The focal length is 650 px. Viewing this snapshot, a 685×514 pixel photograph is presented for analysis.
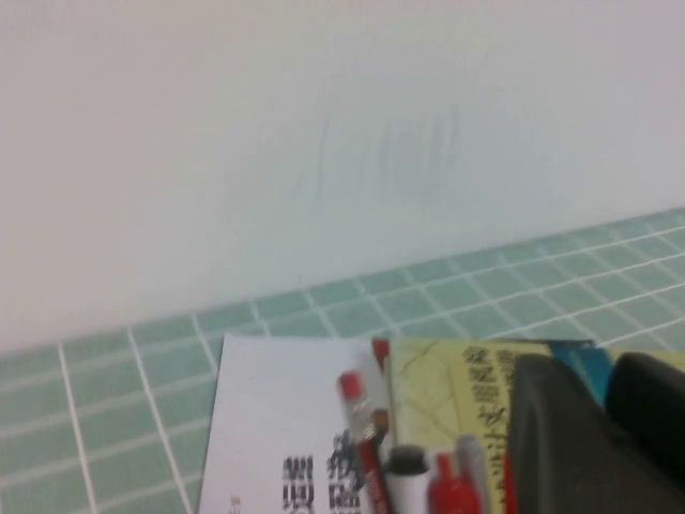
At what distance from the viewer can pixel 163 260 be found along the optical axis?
46.8cm

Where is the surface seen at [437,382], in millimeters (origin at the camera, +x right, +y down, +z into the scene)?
(65, 75, 414)

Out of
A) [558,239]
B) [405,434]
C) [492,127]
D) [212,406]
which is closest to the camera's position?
[405,434]

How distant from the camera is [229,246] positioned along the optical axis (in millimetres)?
484

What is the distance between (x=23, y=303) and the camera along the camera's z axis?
17.39 inches

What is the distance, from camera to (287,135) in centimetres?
45.4

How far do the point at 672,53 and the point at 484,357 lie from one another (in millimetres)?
331

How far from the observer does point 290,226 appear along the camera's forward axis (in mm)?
497

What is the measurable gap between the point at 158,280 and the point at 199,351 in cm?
6.1

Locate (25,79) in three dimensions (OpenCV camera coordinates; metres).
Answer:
(-0.175, -0.105, 0.369)

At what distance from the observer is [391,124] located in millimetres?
484

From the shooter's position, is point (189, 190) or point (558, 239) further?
point (558, 239)

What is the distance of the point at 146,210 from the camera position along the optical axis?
442 mm

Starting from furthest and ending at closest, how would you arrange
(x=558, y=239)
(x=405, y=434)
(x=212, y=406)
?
(x=558, y=239)
(x=212, y=406)
(x=405, y=434)

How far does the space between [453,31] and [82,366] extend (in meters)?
0.349

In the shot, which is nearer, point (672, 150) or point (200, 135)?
point (200, 135)

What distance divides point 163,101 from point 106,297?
0.489ft

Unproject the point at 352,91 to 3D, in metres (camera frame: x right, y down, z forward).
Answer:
(0.012, -0.122, 0.456)

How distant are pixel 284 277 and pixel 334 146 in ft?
0.378

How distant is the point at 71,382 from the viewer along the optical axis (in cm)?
43.7

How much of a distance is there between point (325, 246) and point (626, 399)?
16.42 inches

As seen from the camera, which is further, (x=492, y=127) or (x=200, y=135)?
(x=492, y=127)

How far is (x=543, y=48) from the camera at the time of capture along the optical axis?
1.647ft
